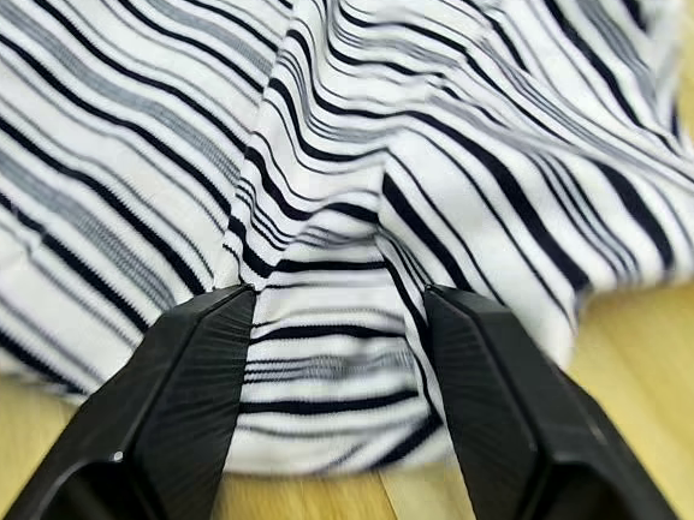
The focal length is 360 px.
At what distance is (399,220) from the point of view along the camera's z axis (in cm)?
9.7

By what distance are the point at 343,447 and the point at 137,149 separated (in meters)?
0.110

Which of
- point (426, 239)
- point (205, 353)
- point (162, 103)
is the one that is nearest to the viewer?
point (205, 353)

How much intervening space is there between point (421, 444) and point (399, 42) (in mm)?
138

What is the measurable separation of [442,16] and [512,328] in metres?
0.130

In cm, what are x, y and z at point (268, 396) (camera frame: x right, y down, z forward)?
(-2.0, 3.4, 9.0)

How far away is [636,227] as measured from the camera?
0.090 metres

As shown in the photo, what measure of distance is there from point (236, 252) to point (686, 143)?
13.6 cm

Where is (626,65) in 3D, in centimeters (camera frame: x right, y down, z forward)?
(9.3, -6.5, 12.3)

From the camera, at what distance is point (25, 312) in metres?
0.094

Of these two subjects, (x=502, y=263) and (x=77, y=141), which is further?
(x=77, y=141)

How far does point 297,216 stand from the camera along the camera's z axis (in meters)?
0.116

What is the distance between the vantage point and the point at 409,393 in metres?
0.089

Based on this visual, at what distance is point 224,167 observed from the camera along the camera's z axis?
0.385 ft

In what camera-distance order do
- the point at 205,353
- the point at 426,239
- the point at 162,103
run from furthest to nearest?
the point at 162,103 > the point at 426,239 > the point at 205,353

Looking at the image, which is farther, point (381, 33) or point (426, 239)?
point (381, 33)

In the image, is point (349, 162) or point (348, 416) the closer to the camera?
point (348, 416)

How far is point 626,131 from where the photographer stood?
11.0cm

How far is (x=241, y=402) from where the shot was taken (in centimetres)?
9.1

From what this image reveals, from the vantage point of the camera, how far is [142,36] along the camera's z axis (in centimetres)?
14.0

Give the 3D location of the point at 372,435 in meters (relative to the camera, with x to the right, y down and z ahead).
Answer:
(0.006, 0.042, 0.087)

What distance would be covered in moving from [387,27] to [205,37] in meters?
0.069

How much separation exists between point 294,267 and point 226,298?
0.072ft
